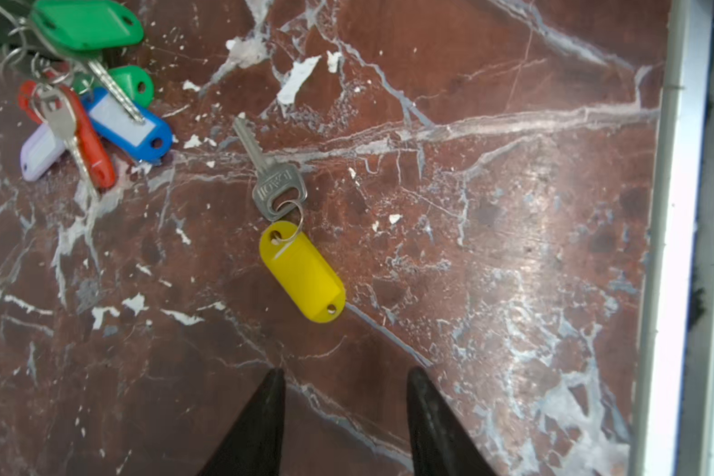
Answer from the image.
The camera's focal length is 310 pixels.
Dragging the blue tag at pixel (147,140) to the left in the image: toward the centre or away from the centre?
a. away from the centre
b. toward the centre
a

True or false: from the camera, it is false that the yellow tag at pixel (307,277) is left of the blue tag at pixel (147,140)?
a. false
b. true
b

